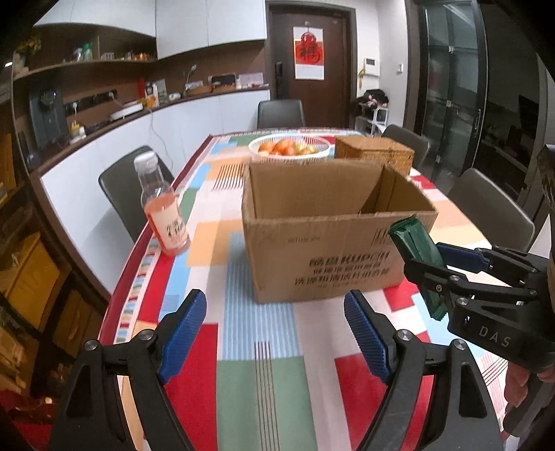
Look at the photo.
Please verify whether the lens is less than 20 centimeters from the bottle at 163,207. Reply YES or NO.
NO
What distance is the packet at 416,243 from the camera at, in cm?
15
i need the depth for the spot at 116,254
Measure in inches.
35
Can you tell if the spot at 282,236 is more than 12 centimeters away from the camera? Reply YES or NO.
YES
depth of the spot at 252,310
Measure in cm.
29
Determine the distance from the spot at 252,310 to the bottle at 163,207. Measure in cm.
22
